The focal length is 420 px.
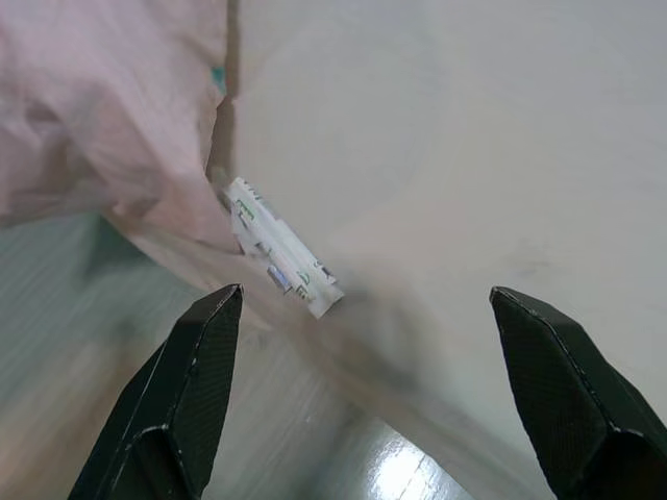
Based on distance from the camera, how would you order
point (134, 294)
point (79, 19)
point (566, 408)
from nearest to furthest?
1. point (566, 408)
2. point (79, 19)
3. point (134, 294)

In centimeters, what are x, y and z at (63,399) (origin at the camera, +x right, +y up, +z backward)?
(-51.0, -29.2, -78.9)

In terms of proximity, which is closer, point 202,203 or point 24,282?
point 202,203

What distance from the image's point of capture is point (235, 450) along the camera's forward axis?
689mm

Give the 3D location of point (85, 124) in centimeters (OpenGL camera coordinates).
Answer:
(-15.8, 7.7, -26.8)

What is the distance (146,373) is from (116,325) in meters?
0.863

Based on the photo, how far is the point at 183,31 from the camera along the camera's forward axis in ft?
0.900

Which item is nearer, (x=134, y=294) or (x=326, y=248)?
(x=326, y=248)

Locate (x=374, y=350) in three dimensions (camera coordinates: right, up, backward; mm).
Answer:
(26, -66, -263)

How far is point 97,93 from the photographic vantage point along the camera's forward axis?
0.823ft

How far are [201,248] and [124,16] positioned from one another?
6.57 inches

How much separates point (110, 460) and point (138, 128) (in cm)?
23.5

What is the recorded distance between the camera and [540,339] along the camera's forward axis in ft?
0.287

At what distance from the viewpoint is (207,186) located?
0.914 ft

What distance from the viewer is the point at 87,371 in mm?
803

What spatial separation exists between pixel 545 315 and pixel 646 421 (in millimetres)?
28

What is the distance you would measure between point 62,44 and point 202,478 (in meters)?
0.268

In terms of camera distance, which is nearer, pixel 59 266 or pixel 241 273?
pixel 241 273

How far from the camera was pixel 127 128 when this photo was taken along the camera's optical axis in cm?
26.0

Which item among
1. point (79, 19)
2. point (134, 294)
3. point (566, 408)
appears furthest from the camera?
point (134, 294)

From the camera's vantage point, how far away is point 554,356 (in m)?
0.082

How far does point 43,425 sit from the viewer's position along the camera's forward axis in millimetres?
777

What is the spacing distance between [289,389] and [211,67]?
55.9cm
